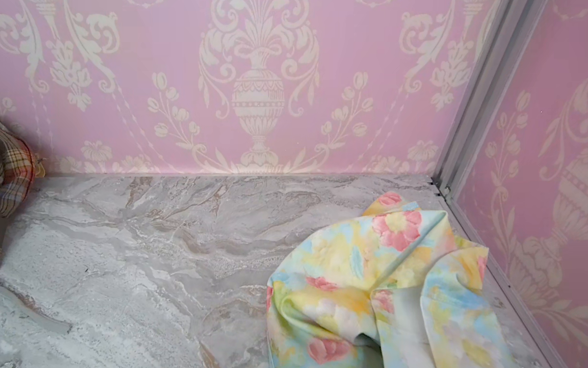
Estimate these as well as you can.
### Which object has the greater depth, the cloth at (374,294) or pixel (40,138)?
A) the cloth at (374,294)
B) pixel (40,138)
B

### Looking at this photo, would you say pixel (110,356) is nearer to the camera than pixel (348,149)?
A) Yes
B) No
A

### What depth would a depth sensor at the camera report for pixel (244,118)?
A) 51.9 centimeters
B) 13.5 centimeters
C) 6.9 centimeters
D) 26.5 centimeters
A

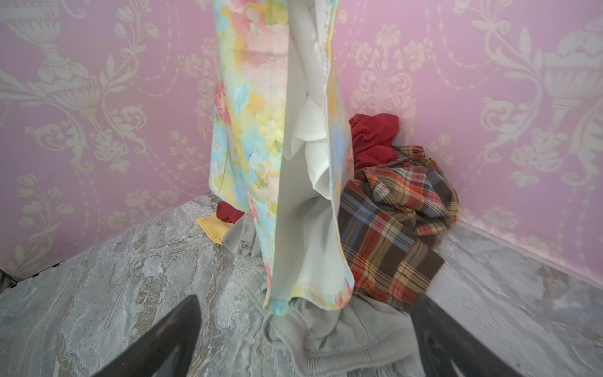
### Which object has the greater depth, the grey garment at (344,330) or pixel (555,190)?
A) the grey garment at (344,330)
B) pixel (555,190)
B

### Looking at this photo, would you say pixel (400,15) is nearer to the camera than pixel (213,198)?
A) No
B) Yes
B

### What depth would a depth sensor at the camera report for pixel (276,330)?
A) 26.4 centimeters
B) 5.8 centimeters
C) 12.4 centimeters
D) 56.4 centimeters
A

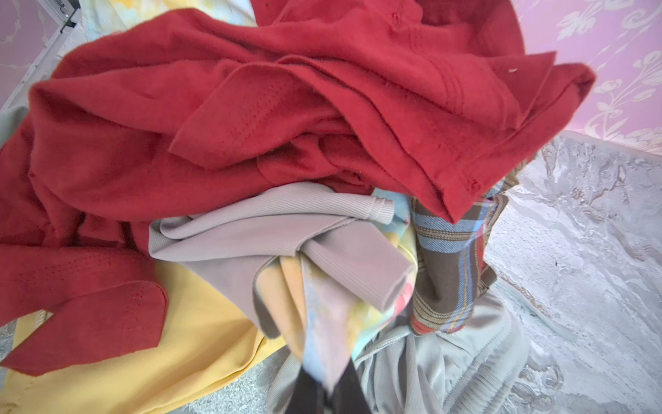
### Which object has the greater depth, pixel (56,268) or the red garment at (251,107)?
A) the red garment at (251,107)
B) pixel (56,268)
B

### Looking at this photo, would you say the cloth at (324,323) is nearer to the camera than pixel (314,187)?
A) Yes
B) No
A

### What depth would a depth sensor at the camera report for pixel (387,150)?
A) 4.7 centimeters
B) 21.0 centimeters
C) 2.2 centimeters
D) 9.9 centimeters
D

